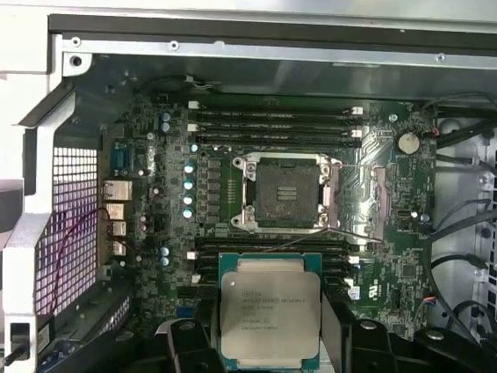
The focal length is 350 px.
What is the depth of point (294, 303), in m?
0.145
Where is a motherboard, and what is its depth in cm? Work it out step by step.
Position in the image: (219, 174)
Edges: (109, 211), (429, 215)
Apparent size = sqrt((429 - 109)^2 + (215 - 211)^2) = 320 px
True size: about 29.9 cm
Depth = focal length * true size / apparent size = 350 * 29.9 / 320 = 32.7 cm
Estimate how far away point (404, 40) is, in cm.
18.1
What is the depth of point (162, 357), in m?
0.098
